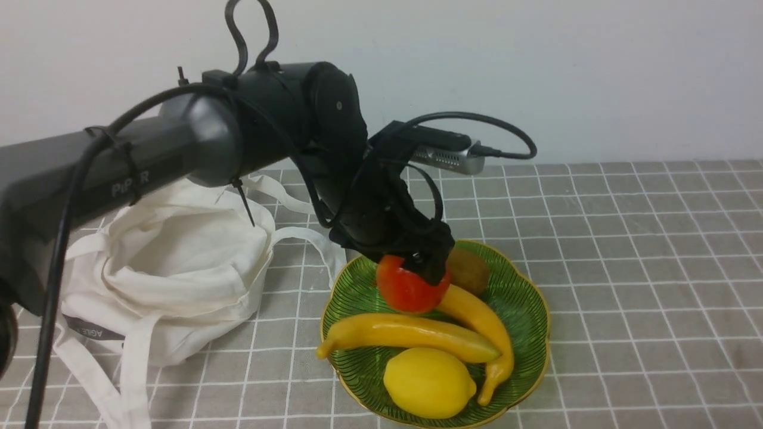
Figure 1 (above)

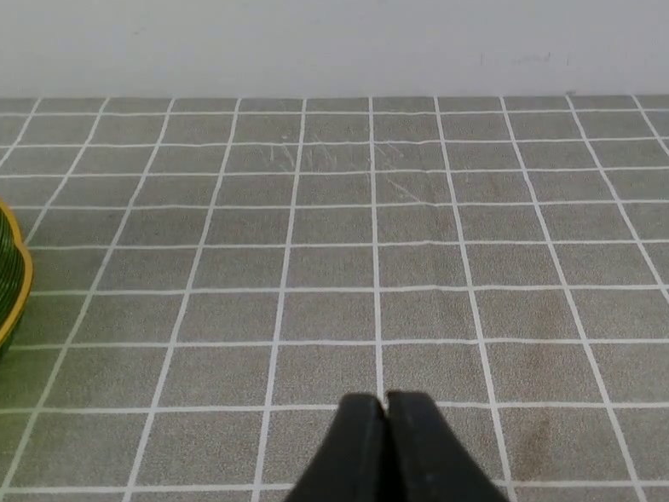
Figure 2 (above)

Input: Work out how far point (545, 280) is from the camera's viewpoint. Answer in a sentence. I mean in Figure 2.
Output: It's about 41.9 centimetres away.
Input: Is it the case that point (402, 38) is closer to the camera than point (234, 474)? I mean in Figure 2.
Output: No
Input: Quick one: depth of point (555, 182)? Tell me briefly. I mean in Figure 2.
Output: 50.2 centimetres or so.
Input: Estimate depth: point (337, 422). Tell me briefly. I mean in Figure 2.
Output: Looks like 10.3 centimetres.
